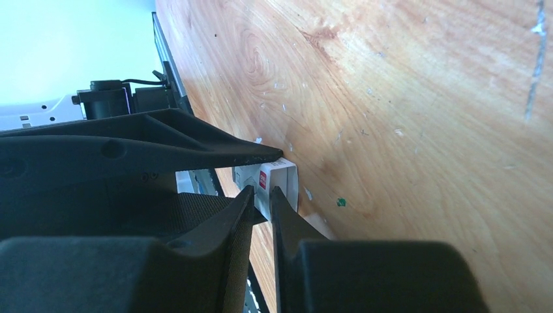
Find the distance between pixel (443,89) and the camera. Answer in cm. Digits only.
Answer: 7.0
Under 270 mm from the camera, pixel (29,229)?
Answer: yes
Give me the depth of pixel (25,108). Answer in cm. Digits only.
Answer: 38.0
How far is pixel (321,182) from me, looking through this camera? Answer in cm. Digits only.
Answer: 12.6
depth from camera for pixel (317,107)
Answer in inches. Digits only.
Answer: 4.7
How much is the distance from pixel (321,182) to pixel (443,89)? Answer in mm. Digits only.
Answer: 67
